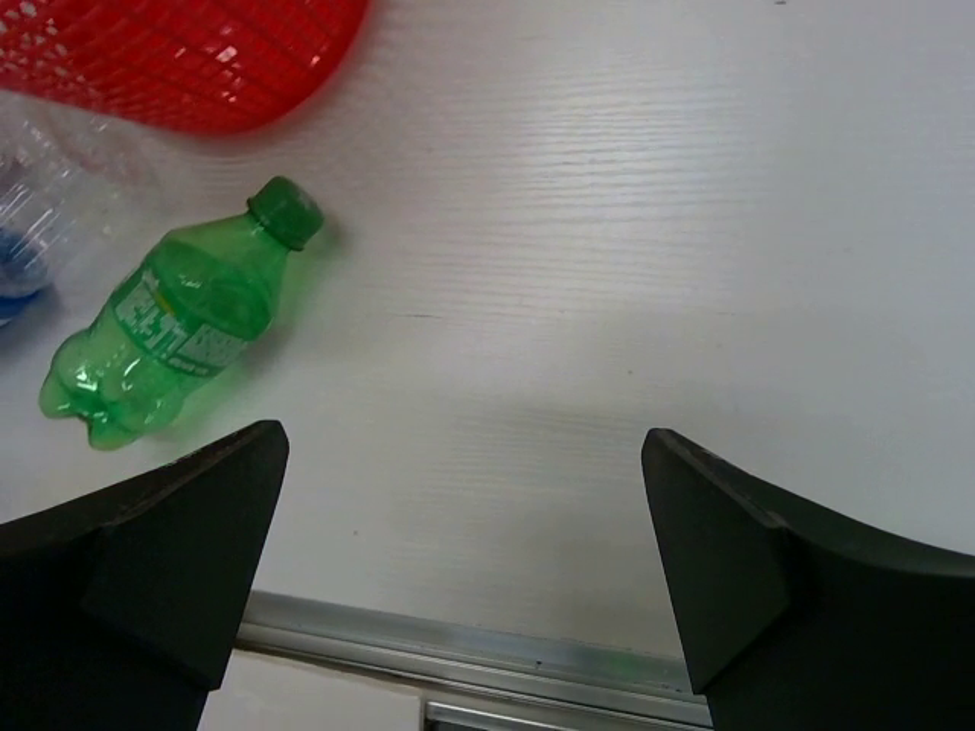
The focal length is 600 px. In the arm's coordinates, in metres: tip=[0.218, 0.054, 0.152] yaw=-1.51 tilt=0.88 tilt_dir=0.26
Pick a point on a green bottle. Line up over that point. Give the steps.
Green bottle: at (175, 312)
Spot straight below the gripper: (543, 400)
Gap right in the picture: about -0.154 m
Gap up in the picture: about 0.039 m
Picture right, in the arm's axes = (cos(yaw), sin(yaw)) = (cos(-1.51), sin(-1.51)) = (0.061, -0.998)
Picture up, in the arm's axes = (-sin(yaw), cos(yaw)) = (0.998, 0.061)
Move = gap right * picture right + gap up * picture up = -0.154 * (0.061, -0.998) + 0.039 * (0.998, 0.061) = (0.030, 0.156) m
New position = tip + move = (0.218, 0.054) + (0.030, 0.156) = (0.248, 0.210) m
Length of the move = sqrt(0.030^2 + 0.156^2) = 0.159 m
Lined up already (within 0.02 m)? 0.159 >= 0.02, so no
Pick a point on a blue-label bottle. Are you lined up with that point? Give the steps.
Blue-label bottle: at (22, 213)
Spot straight below the gripper: (543, 400)
Gap right in the picture: about -0.268 m
Gap up in the picture: about 0.093 m
Picture right, in the arm's axes = (cos(yaw), sin(yaw)) = (cos(-1.51), sin(-1.51)) = (0.061, -0.998)
Picture up, in the arm's axes = (-sin(yaw), cos(yaw)) = (0.998, 0.061)
Move = gap right * picture right + gap up * picture up = -0.268 * (0.061, -0.998) + 0.093 * (0.998, 0.061) = (0.076, 0.273) m
New position = tip + move = (0.218, 0.054) + (0.076, 0.273) = (0.294, 0.327) m
Length of the move = sqrt(0.076^2 + 0.273^2) = 0.283 m
Lined up (within 0.02 m)? 0.283 >= 0.02, so no
